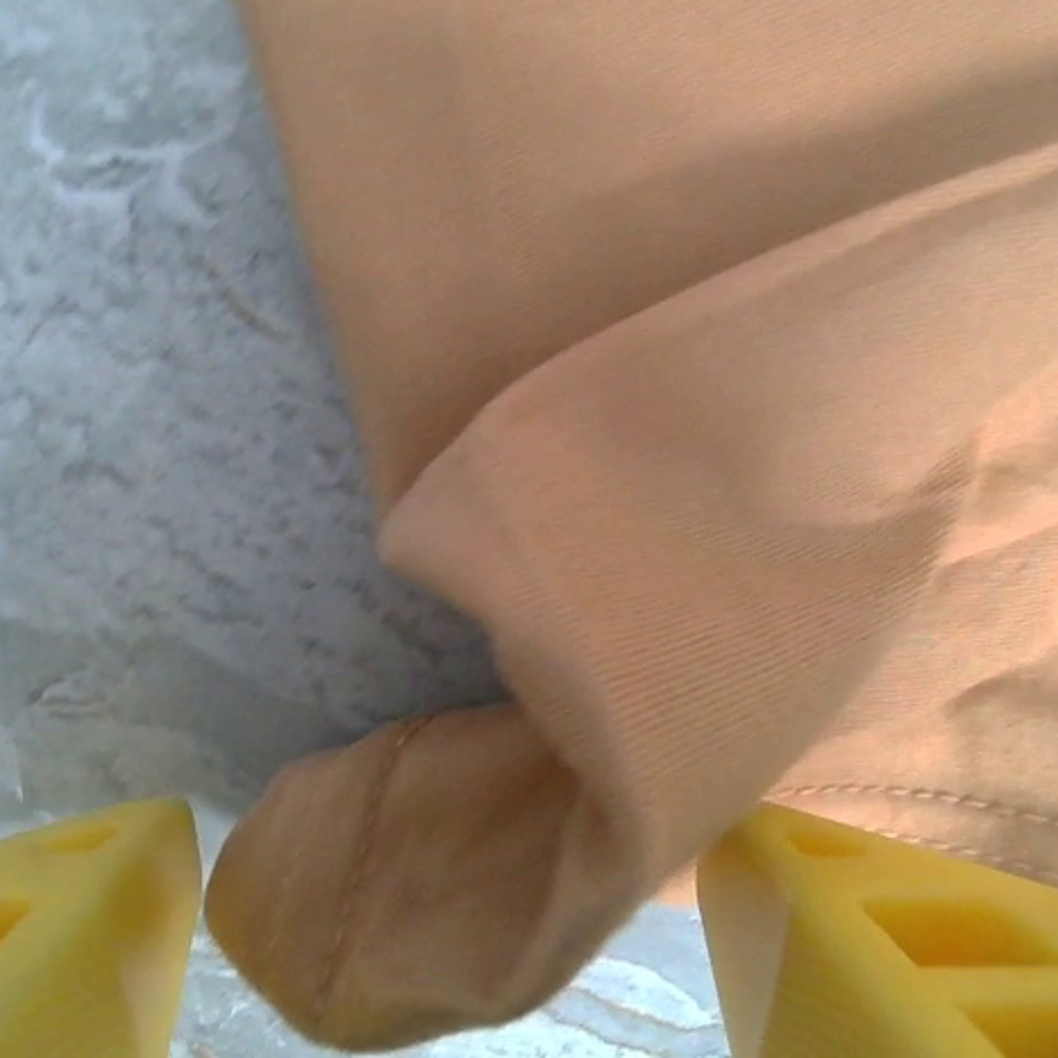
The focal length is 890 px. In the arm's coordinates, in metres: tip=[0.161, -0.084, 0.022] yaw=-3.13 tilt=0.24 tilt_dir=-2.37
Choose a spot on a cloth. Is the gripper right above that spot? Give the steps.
Cloth: at (734, 280)
Where the gripper would land: (448, 849)
Offset right in the image: about 0.031 m
Offset up in the image: about 0.057 m
Image right, in the arm's axes = (cos(yaw), sin(yaw)) = (cos(-3.13), sin(-3.13)) = (-1.000, -0.012)
Image up, in the arm's axes = (-sin(yaw), cos(yaw)) = (0.012, -1.000)
Move = offset right * image right + offset up * image up = 0.031 * (-1.000, -0.012) + 0.057 * (0.012, -1.000) = (-0.030, -0.057) m
New position = tip + move = (0.161, -0.084) + (-0.030, -0.057) = (0.131, -0.141) m
Length of the move = sqrt((-0.030)^2 + (-0.057)^2) = 0.064 m
Lined up (within 0.02 m)? 0.064 >= 0.02, so no
